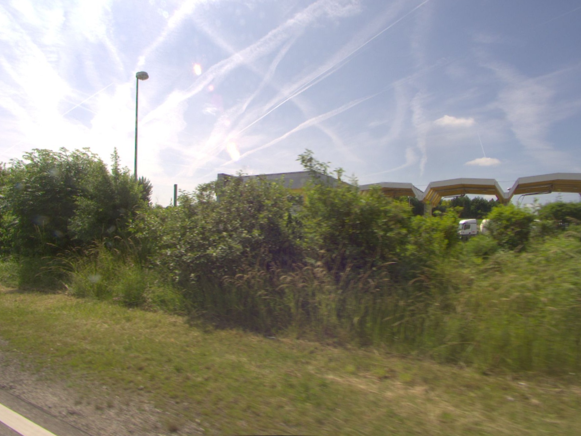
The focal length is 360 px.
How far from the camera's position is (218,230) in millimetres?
7002

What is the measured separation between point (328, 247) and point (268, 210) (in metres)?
1.27

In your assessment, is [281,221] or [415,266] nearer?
[415,266]

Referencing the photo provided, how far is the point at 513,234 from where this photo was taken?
6499 mm

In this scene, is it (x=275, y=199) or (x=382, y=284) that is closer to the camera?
(x=382, y=284)

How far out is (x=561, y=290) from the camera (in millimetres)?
4434

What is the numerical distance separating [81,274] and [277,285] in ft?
16.2

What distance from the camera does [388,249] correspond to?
19.4 feet

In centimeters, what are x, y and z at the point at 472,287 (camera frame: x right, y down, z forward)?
(278, 103, 557)

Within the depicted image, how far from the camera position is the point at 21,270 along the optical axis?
31.5ft

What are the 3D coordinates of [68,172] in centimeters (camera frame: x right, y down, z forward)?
(-679, -133, 1060)

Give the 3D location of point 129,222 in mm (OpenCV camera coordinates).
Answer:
(-4365, 120, 9479)

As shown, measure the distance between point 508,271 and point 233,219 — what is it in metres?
4.93

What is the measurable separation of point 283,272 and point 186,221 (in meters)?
2.38

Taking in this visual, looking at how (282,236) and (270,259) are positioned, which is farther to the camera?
(282,236)

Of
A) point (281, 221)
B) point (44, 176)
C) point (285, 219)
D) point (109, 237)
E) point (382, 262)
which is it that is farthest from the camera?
point (44, 176)

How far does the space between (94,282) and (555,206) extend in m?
10.1

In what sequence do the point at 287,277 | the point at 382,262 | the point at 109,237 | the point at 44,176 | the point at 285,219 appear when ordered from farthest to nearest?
1. the point at 44,176
2. the point at 109,237
3. the point at 285,219
4. the point at 287,277
5. the point at 382,262

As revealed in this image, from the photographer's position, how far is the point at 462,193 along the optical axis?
2852 cm

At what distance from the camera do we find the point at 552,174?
20.8 m

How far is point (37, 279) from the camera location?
9.08 meters

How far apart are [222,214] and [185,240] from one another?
0.95 m

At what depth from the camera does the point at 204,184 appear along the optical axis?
734 centimetres
